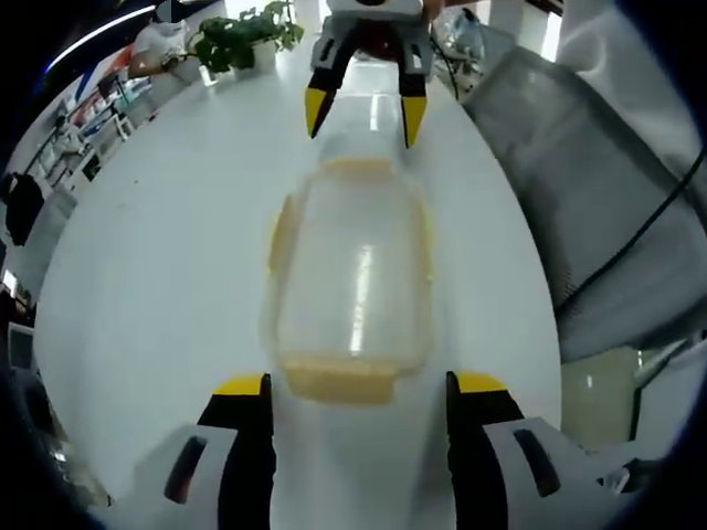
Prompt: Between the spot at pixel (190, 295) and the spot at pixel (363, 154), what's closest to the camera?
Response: The spot at pixel (190, 295).

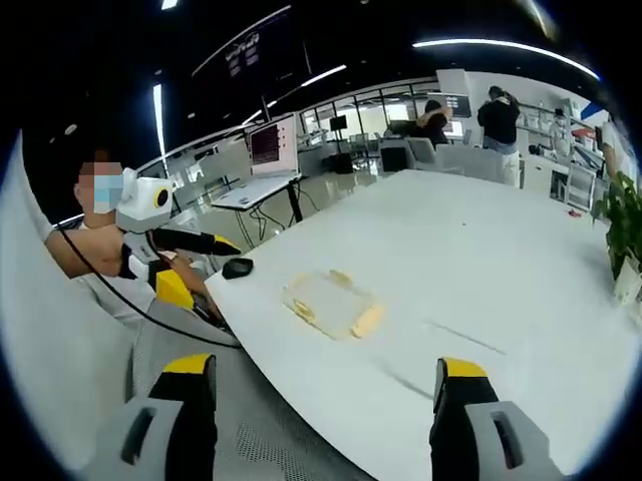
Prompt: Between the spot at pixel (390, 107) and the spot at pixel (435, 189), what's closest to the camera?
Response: The spot at pixel (435, 189).

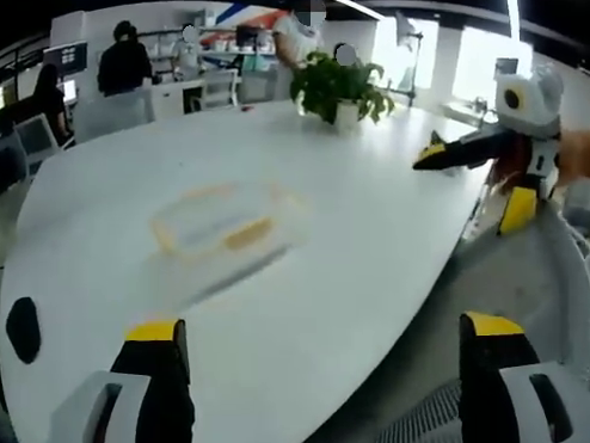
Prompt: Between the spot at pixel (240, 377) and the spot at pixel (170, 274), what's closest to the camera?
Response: The spot at pixel (240, 377).

